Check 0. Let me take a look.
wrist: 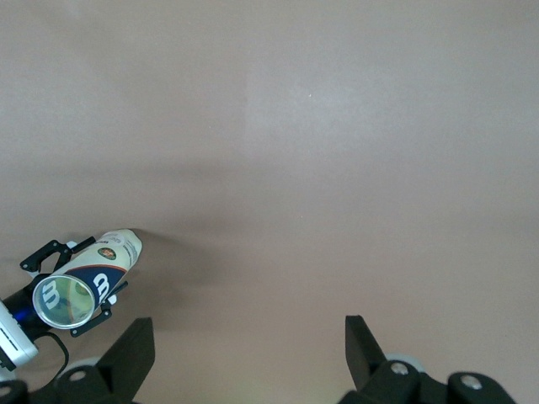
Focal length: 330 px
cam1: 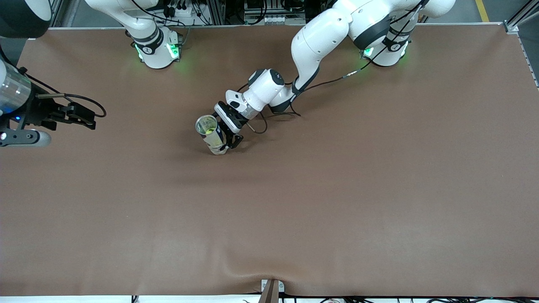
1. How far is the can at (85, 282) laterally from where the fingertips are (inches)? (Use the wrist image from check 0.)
Left 9.0 in
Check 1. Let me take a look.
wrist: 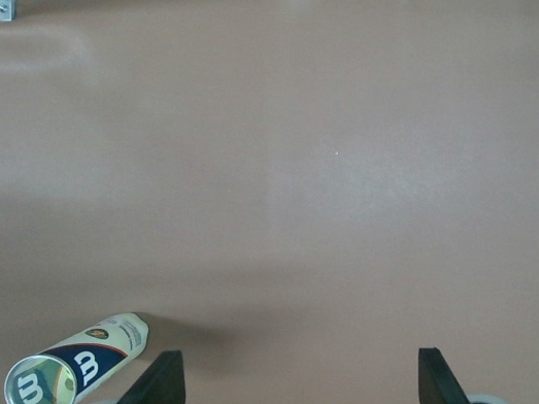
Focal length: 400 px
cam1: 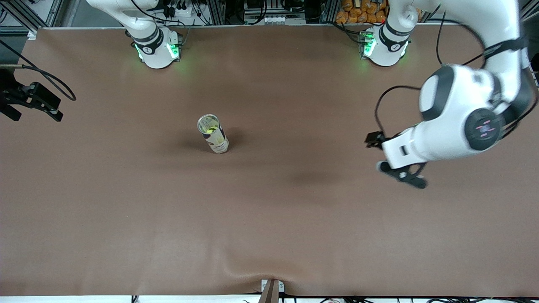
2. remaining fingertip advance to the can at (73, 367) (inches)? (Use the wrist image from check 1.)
10.5 in
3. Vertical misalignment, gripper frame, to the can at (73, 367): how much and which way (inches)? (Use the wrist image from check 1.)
Down 5.8 in
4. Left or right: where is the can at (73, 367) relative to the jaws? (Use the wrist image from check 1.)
Left
